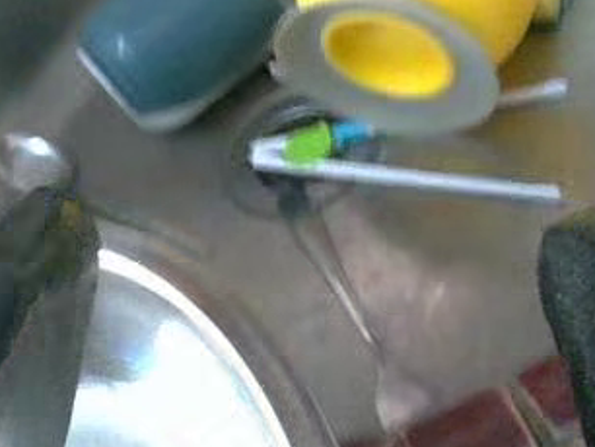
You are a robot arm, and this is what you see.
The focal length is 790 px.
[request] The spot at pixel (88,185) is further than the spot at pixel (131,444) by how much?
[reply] Around 29.9cm, I think.
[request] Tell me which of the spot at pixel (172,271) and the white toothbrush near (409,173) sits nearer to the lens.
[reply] the spot at pixel (172,271)
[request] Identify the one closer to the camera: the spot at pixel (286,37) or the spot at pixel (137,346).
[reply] The spot at pixel (137,346) is the nearer one.
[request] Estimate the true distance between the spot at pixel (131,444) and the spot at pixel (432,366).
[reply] 19.1cm or so.
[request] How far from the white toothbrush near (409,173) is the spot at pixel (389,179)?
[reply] Straight line: 1.0cm.
